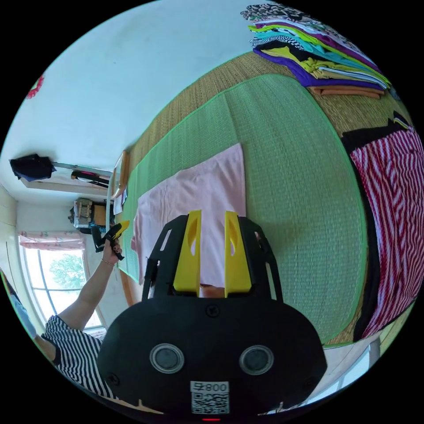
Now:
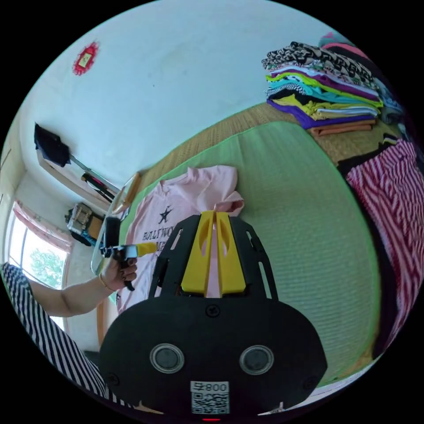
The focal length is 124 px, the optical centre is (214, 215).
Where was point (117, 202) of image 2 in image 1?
[113, 185]
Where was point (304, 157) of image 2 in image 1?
[304, 121]
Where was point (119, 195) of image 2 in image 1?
[113, 178]
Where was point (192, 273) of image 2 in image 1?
moved
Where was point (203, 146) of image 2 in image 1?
[187, 109]
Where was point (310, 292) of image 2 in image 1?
[302, 268]
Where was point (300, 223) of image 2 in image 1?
[297, 202]
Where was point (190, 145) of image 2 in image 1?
[172, 109]
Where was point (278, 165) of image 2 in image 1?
[274, 131]
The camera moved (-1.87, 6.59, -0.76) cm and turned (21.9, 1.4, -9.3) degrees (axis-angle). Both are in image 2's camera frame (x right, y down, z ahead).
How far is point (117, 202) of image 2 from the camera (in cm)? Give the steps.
Same point in image 1: (113, 185)
Lens distortion: too large to triangulate
Depth by eye ≈ 111.8 cm
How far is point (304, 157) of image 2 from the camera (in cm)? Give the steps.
Same point in image 1: (304, 121)
Lens distortion: too large to triangulate
Depth by eye ≈ 26.5 cm
